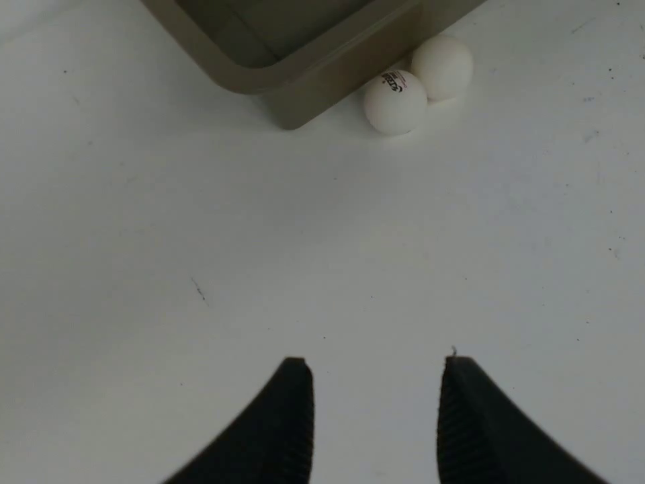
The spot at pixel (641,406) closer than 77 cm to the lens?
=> yes
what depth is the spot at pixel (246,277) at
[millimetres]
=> 368 mm
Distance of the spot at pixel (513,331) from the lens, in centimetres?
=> 33.4 cm
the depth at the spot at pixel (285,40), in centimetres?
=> 44.3 cm
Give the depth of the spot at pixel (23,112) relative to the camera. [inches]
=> 17.4 in
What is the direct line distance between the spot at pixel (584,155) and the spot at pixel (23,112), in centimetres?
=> 38.1 cm
